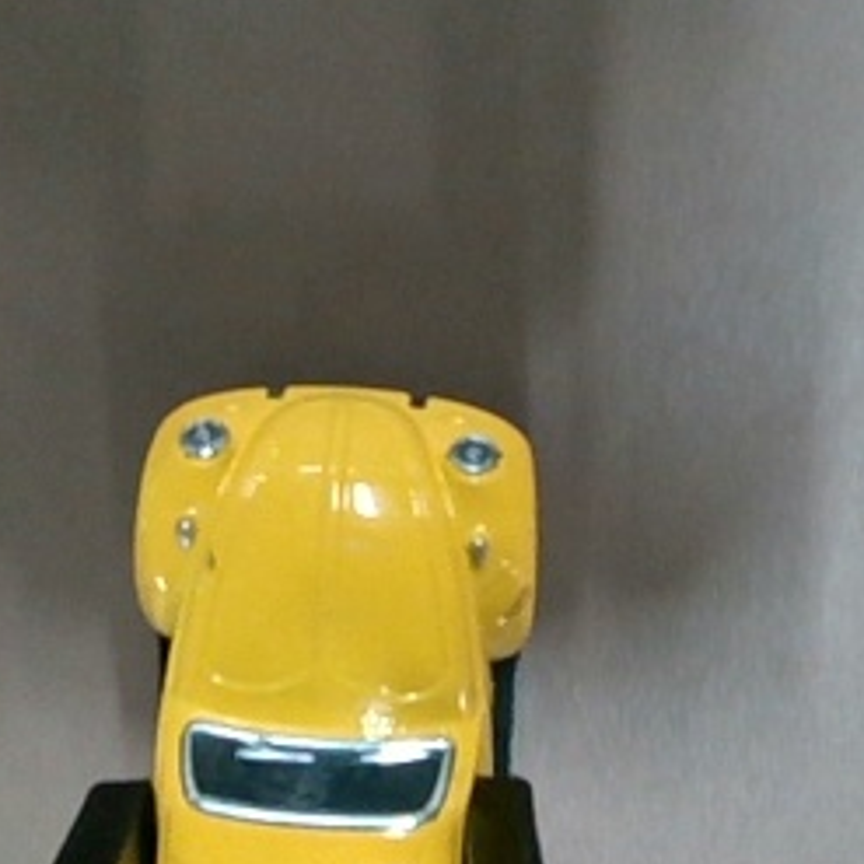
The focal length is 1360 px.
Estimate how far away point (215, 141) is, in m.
0.17
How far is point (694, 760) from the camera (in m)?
0.18
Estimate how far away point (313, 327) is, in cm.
17.1
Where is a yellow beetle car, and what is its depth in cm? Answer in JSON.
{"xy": [334, 536], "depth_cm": 14.2}
